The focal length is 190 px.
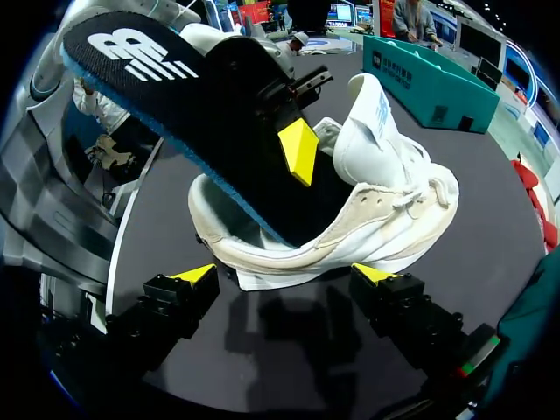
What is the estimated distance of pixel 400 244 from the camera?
0.134 metres

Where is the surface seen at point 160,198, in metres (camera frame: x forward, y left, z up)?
(0.287, 0.221, 0.007)

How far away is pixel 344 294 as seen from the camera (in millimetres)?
166

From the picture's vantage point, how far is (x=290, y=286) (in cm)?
18.0

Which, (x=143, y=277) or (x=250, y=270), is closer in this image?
(x=250, y=270)

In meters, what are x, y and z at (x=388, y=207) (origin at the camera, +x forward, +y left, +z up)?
(0.106, -0.069, -0.004)

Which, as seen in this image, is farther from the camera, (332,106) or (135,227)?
(332,106)

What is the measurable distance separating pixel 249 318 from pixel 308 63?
78.0 cm

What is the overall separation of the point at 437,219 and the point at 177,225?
33.4cm

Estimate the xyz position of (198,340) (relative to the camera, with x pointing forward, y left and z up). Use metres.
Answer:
(0.154, 0.097, -0.161)

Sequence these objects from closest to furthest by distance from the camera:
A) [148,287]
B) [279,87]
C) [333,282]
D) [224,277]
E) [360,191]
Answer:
1. [148,287]
2. [360,191]
3. [279,87]
4. [333,282]
5. [224,277]

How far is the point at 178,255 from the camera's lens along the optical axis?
0.719ft

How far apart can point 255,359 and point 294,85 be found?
0.276m

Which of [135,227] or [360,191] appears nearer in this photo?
[360,191]

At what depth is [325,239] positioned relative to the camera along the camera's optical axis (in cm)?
10.9

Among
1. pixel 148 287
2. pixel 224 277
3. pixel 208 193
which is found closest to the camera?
pixel 148 287

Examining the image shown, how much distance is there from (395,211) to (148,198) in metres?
0.387

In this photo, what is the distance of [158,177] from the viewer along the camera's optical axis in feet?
1.057

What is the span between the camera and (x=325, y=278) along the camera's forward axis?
179mm

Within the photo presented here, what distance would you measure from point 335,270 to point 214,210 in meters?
0.137

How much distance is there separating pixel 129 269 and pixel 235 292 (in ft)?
0.672

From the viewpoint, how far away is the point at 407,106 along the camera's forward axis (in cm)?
31.7

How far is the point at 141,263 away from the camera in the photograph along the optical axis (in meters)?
0.219
